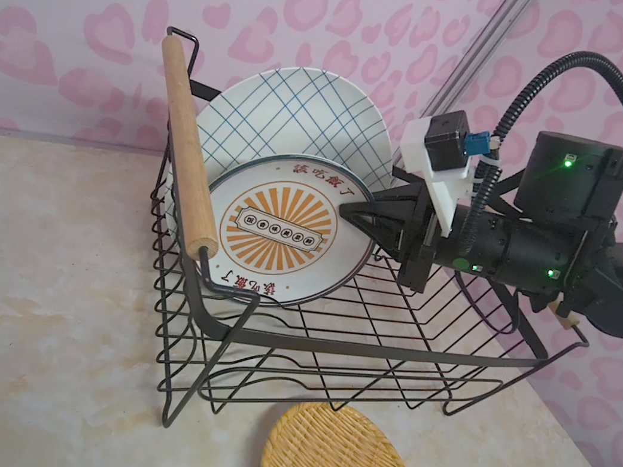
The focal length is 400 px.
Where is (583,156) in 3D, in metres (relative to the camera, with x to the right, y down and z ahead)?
(0.206, -0.053, 0.313)

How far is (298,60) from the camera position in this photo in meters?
0.659

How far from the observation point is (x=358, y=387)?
1.598 feet

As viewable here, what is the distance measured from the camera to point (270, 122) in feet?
1.284

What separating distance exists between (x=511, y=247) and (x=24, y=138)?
21.76 inches

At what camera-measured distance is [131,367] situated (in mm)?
358

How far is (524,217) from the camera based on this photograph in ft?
1.160

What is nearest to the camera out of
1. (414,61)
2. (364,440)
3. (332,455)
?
(332,455)

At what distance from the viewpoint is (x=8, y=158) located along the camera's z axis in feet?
1.475

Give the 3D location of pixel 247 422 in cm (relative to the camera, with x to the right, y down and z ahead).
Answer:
(-6.4, 17.6, 38.0)

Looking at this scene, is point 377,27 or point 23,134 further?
point 377,27

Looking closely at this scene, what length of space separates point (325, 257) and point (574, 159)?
0.249m

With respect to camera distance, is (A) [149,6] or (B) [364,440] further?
(A) [149,6]

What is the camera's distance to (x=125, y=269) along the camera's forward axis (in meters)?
0.428

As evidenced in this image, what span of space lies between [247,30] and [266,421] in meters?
0.478

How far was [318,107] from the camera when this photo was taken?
1.319 feet

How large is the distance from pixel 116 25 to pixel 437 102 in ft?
2.078

